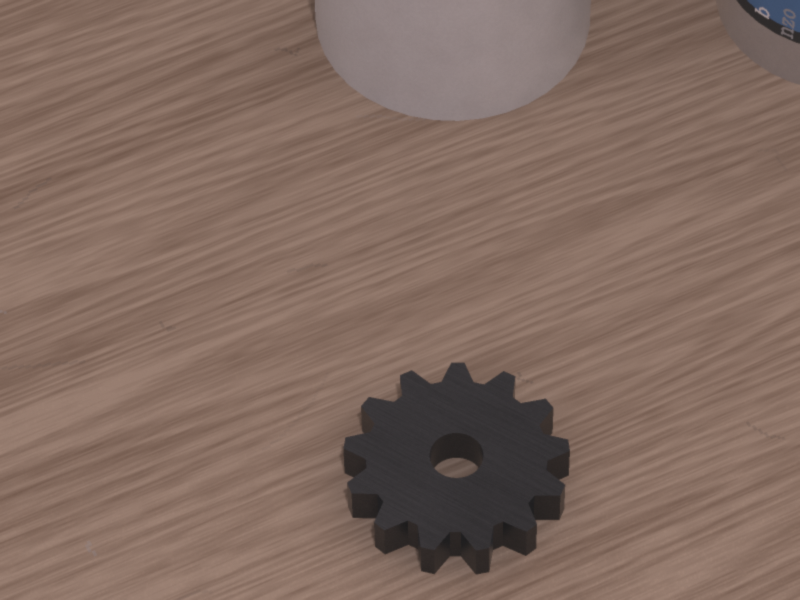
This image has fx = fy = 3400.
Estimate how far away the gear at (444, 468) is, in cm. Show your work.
Actual size ≈ 5.0 cm
Opposite edges: (344, 466), (568, 471)
Size in the image = √((568 - 344)² + (471 - 466)²) = 224 px
Depth = focal length × actual size / size in the image = 3400 × 5.0 / 224 = 75.9 cm
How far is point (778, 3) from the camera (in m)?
0.815
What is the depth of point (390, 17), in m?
0.803
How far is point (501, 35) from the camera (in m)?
0.806
